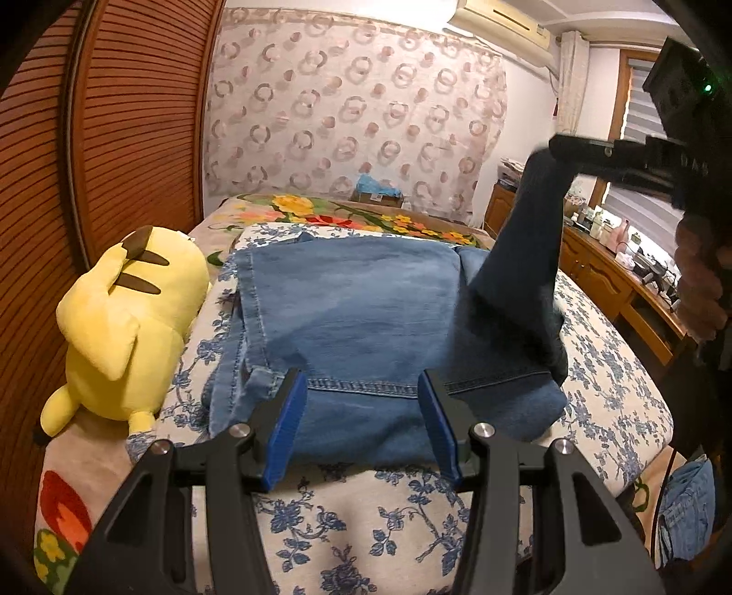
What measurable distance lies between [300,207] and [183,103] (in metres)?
0.742

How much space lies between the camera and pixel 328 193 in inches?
79.14

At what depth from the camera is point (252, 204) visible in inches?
45.55

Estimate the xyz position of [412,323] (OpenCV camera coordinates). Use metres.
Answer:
(0.042, 0.017, 0.238)

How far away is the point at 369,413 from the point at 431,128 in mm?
2162

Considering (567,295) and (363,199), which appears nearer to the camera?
(567,295)

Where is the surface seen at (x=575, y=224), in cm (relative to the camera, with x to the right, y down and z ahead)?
(142.6, -53.2, 144.1)

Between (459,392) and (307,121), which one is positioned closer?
(459,392)

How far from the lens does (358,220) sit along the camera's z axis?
125.9 centimetres

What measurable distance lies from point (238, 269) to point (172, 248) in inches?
12.78

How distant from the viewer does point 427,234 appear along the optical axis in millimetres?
1299

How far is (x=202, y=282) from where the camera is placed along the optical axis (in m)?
0.511

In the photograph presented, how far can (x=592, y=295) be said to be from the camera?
1.165 meters

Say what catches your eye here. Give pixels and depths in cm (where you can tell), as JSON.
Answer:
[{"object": "yellow plush toy", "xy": [133, 320], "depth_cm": 31.4}, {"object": "bed", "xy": [608, 389]}, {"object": "curtain", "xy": [357, 105], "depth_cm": 162.7}, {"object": "pants", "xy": [347, 311], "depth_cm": 23.7}]

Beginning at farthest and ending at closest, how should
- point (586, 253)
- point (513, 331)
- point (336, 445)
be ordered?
point (586, 253) → point (513, 331) → point (336, 445)

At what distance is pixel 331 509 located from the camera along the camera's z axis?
0.452 feet

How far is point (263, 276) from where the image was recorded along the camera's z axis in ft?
0.806

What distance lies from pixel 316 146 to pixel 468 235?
1227mm
